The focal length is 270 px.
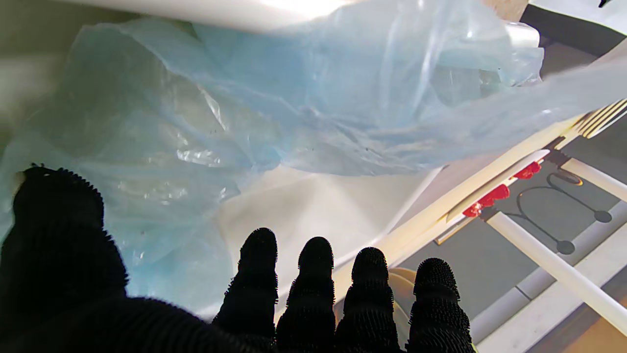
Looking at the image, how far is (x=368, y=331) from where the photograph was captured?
0.092m

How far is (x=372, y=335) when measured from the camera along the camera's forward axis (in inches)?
3.58
